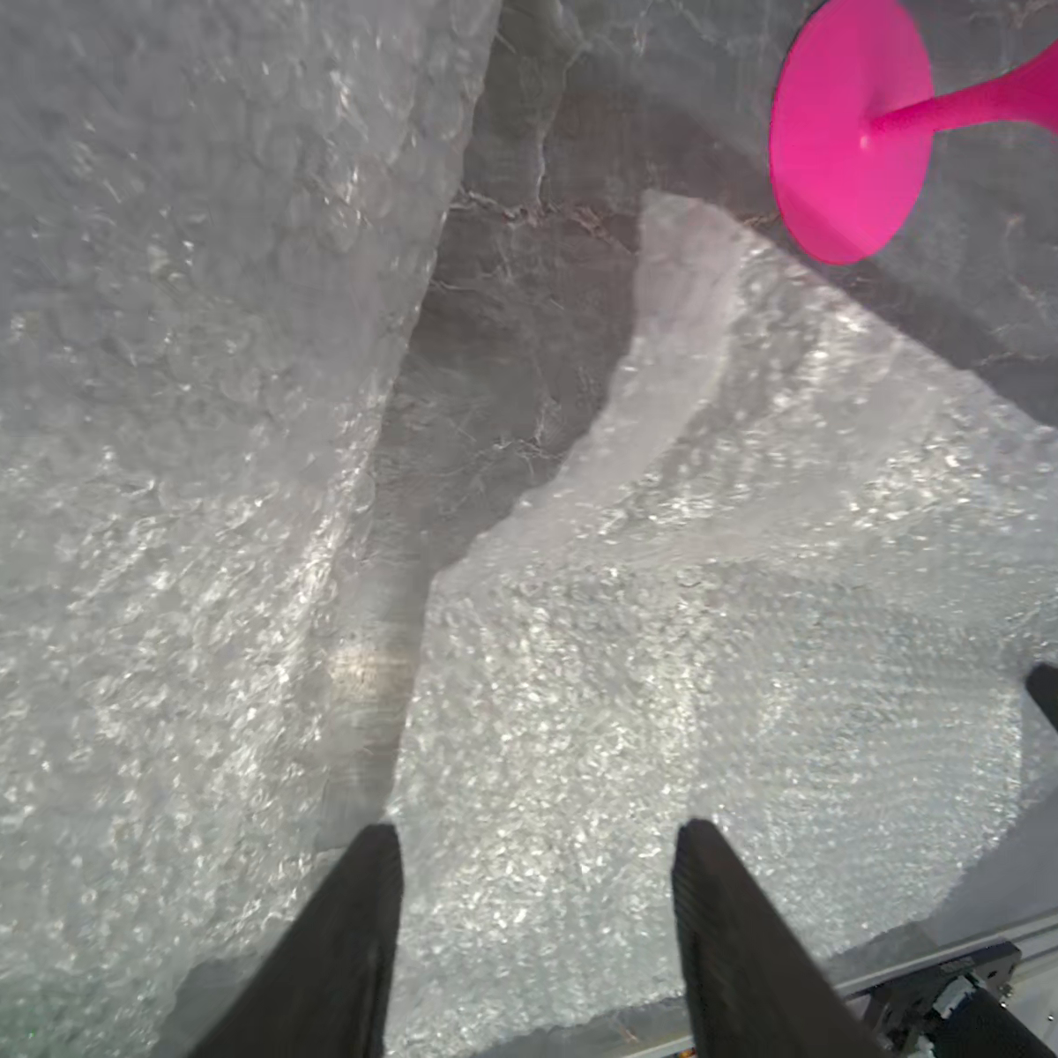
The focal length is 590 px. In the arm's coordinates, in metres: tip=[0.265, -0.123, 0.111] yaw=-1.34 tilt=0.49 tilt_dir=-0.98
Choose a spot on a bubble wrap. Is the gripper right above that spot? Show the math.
Bubble wrap: at (744, 633)
Where the gripper would land: (382, 614)
Gap right in the picture: about 0.143 m
Gap up in the picture: about -0.035 m
Picture right, in the arm's axes = (cos(yaw), sin(yaw)) = (cos(-1.34), sin(-1.34)) = (0.229, -0.973)
Picture up, in the arm's axes = (-sin(yaw), cos(yaw)) = (0.973, 0.229)
Move = gap right * picture right + gap up * picture up = 0.143 * (0.229, -0.973) + (-0.035) * (0.973, 0.229) = (-0.001, -0.147) m
Goal = tip + move = (0.265, -0.123) + (-0.001, -0.147) = (0.264, -0.270) m
Distance to move = sqrt((-0.001)^2 + (-0.147)^2) = 0.147 m
Lined up (within 0.02 m)? 0.147 >= 0.02, so no
